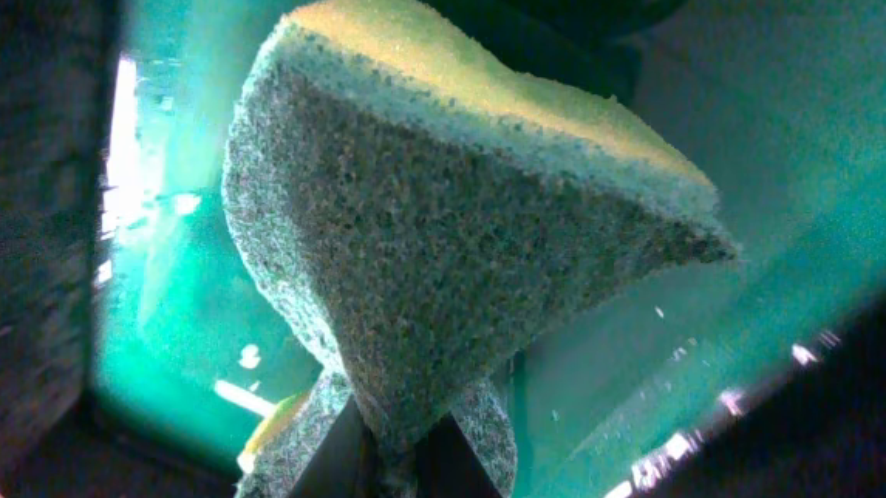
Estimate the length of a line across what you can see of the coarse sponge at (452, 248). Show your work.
Physical size ≈ 7.3 cm
Edges: (243, 258), (728, 237)
Apparent size = √((728 - 243)² + (258 - 237)²) = 485 px
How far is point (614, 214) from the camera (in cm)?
6.4
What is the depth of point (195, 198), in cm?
12.6
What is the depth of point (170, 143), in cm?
11.8
